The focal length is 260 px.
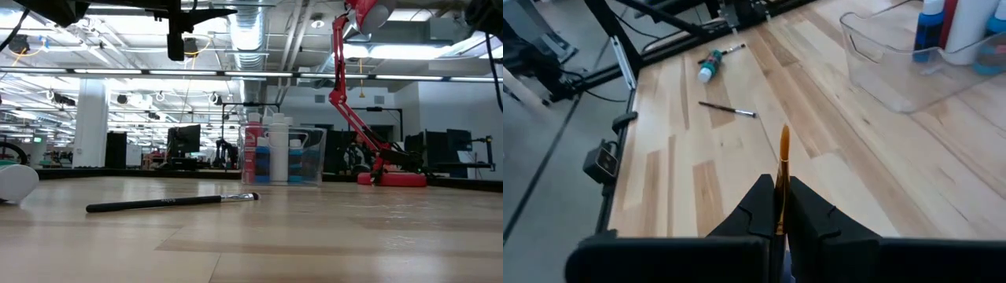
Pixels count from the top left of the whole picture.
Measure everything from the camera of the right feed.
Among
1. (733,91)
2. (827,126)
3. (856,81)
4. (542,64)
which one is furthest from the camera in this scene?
(542,64)

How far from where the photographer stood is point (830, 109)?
426 mm

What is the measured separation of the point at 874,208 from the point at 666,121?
42.0 cm

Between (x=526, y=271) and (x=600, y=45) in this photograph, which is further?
(x=600, y=45)

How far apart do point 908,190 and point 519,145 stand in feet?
10.790

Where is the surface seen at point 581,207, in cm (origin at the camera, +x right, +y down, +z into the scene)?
(-112.8, 42.3, 164.3)

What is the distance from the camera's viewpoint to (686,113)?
1.755ft

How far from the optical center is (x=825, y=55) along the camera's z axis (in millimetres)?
539

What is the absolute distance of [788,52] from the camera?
591 mm

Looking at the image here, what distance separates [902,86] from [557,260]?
183.2cm

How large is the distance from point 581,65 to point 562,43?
0.362 meters

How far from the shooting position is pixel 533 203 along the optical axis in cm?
180.7

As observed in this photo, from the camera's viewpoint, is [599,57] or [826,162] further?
[599,57]

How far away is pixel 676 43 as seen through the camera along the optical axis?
0.791 metres

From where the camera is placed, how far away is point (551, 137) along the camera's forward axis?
2.420 metres

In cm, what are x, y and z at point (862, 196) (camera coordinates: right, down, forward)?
(13.0, 6.5, 30.7)

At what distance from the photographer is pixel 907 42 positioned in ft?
1.619

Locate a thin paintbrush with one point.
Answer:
(784, 149)
